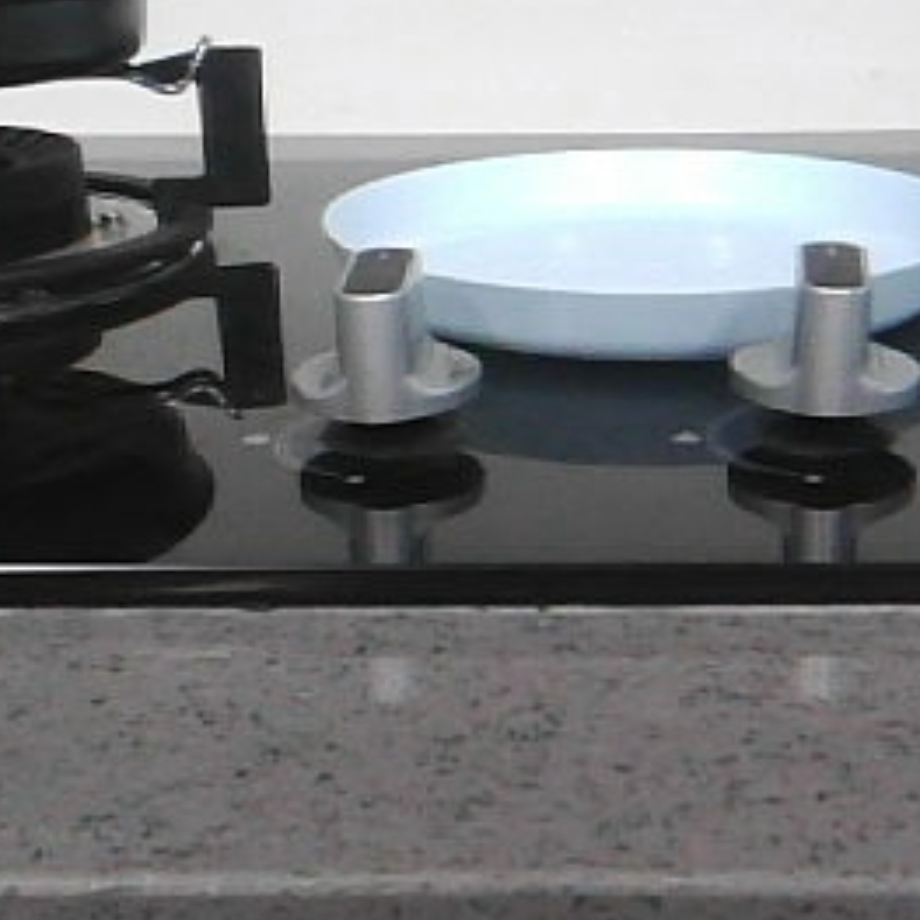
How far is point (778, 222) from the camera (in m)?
0.553
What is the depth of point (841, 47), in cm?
77.0
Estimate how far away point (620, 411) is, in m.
0.417
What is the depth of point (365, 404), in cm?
35.2
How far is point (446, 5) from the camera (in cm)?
76.8
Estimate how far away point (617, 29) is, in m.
0.769
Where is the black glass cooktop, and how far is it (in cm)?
(582, 480), 86.1 cm
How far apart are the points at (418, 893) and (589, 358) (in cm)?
21.0
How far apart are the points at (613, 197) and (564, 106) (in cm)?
23.6
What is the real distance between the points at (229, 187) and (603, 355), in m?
0.188
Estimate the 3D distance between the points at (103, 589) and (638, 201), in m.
0.304
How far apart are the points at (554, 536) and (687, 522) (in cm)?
6.7
